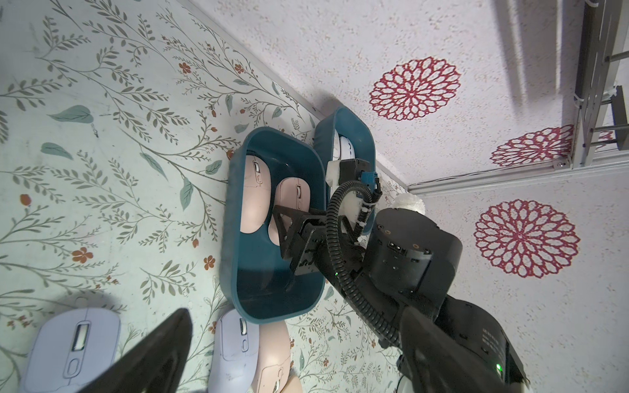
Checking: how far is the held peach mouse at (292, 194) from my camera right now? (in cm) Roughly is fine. About 35 cm.
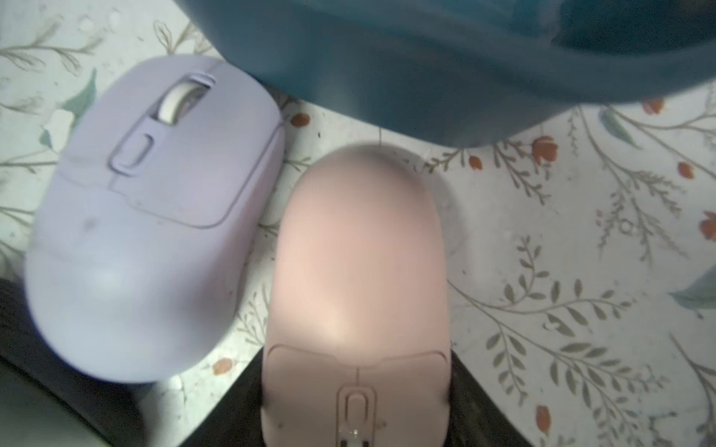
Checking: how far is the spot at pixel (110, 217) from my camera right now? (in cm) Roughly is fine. About 7 cm.
